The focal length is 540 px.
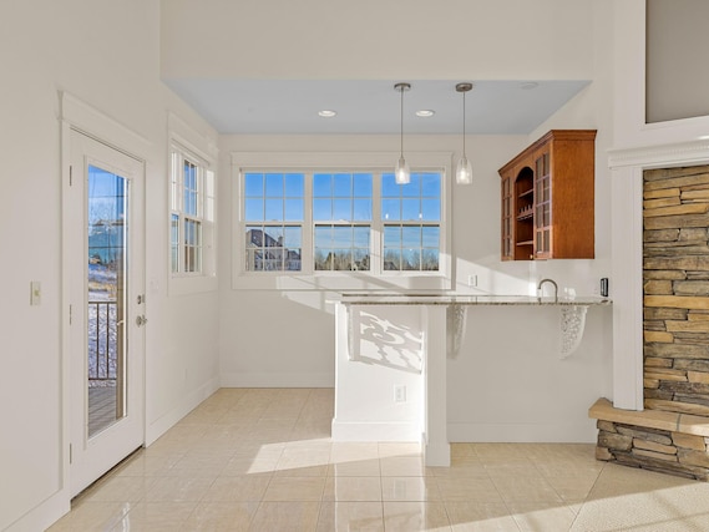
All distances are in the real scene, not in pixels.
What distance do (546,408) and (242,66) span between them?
11.0ft

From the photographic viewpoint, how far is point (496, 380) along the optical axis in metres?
3.85

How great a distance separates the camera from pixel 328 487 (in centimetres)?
312

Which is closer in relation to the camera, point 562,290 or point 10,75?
point 10,75

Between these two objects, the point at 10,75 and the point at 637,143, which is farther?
the point at 637,143

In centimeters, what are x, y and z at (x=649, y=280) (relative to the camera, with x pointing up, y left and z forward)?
(-10, -196, 352)

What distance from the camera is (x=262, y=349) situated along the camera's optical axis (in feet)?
18.9

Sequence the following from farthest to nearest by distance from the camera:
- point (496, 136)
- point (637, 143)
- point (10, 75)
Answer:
point (496, 136) > point (637, 143) > point (10, 75)

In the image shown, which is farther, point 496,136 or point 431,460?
point 496,136

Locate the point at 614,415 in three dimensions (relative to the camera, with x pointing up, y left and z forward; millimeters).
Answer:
(-976, -1699, 3453)

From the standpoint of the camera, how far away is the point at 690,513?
2.74 meters

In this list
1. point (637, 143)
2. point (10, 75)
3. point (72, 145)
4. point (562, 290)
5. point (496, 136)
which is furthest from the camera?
point (496, 136)

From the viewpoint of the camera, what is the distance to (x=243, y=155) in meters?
5.73

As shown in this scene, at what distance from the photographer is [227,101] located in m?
4.56

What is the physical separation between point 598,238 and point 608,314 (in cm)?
56

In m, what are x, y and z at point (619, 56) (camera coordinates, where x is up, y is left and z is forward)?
(1.41, -1.78, 3.56)

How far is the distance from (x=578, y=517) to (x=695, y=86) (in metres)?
2.69

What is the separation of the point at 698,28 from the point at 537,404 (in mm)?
2686

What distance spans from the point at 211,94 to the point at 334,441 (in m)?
2.90

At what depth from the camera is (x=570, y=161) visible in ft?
12.9

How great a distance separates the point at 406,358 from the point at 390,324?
27cm

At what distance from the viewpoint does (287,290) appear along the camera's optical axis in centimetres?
577

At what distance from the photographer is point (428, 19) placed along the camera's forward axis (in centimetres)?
398
